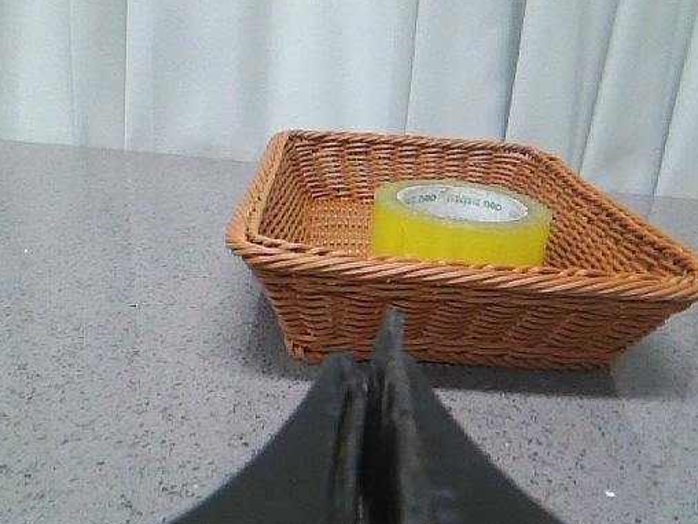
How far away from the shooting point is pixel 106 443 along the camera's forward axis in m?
0.275

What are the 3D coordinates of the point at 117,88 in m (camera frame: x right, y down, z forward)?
(-0.255, -0.191, 0.756)

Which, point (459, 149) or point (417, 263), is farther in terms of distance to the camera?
point (459, 149)

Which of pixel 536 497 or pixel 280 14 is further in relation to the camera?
pixel 280 14

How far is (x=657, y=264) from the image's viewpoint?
36.2cm

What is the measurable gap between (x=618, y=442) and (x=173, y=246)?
0.328 m

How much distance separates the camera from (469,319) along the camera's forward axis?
0.324 metres

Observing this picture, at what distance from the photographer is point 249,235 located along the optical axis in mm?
318

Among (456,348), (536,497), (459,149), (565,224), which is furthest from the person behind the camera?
(459,149)

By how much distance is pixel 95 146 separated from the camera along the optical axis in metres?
0.780

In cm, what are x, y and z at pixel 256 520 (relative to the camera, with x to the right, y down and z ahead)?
(-0.9, 2.6, 6.8)

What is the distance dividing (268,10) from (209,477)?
58.4 centimetres

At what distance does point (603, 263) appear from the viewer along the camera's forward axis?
410 millimetres

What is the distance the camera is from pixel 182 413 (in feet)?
0.973

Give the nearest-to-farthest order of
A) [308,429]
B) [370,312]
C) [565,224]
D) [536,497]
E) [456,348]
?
[308,429] < [536,497] < [370,312] < [456,348] < [565,224]

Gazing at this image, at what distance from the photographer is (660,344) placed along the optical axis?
0.397 m

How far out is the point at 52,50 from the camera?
742mm

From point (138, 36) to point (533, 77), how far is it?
0.433m

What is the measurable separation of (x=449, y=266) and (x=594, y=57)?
547mm

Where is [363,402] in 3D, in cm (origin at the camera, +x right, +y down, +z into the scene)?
(0.2, 2.3, 11.3)

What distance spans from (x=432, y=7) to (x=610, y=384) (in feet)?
1.634

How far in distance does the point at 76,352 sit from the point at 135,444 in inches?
3.37

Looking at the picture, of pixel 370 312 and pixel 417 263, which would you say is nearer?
pixel 417 263
